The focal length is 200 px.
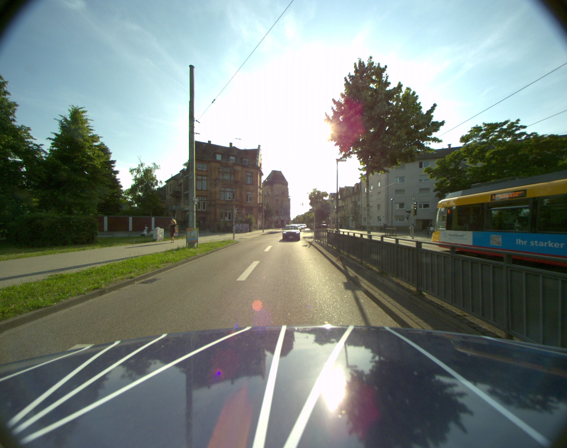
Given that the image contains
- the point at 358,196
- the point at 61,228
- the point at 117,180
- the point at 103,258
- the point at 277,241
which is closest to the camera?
the point at 103,258

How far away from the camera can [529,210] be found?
6.99 meters

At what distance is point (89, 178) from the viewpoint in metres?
18.8

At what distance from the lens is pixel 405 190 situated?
43714mm

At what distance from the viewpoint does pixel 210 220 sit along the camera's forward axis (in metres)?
36.0

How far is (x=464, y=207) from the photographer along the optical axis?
9.66 m

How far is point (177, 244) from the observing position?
14.6 m

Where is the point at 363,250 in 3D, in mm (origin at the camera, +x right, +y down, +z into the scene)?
(2421, 738, 6081)

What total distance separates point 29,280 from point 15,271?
6.33ft

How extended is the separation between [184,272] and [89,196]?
61.6ft

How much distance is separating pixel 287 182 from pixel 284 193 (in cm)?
636

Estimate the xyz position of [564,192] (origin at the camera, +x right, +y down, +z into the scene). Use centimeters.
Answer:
(861, -104, 612)

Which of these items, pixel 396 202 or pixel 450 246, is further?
pixel 396 202

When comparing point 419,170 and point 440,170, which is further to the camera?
point 419,170

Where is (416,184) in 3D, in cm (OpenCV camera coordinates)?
(2836, -893, 4294)

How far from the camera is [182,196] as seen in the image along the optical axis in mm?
48998

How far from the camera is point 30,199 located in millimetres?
14802

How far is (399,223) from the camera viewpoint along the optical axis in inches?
1740

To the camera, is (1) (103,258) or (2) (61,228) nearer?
(1) (103,258)

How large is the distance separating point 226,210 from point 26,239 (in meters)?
25.3

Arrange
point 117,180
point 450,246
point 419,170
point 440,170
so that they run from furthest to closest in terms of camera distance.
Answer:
point 117,180
point 419,170
point 440,170
point 450,246

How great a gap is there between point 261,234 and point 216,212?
438 inches

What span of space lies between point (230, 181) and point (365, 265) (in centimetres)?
3383
